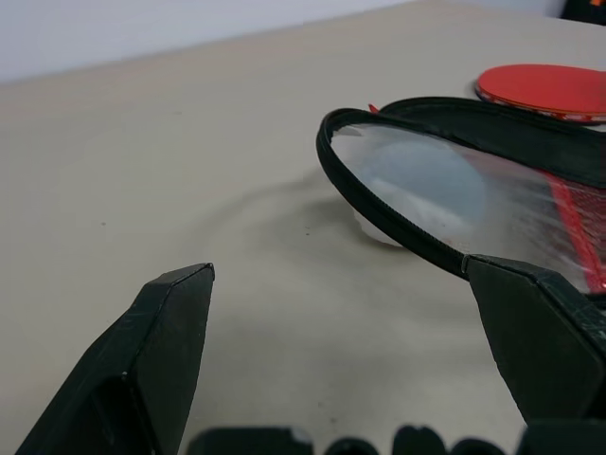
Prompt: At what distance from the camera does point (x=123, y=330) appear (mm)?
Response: about 65 millimetres

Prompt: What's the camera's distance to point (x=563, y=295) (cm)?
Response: about 6.9 centimetres

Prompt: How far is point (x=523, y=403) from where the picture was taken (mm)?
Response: about 77 millimetres

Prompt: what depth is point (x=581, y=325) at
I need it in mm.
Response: about 62 millimetres

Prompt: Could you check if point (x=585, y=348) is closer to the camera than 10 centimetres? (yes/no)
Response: yes

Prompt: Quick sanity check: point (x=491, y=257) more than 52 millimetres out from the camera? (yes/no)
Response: yes

